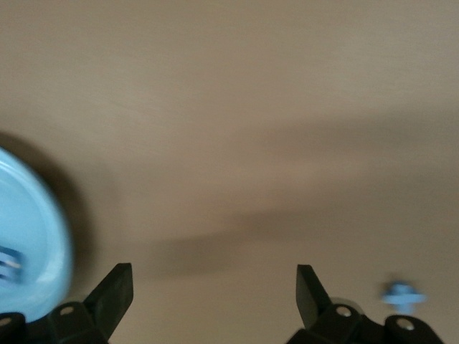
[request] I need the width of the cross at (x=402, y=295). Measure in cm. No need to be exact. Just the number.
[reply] 3
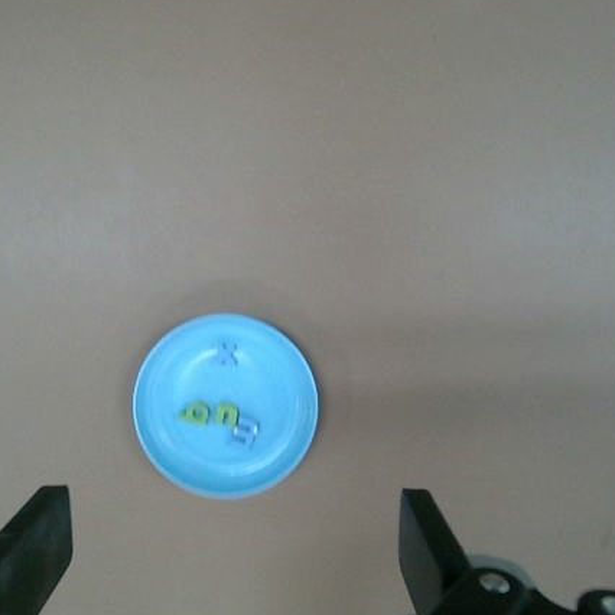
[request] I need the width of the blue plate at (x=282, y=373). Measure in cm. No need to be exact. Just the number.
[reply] 20
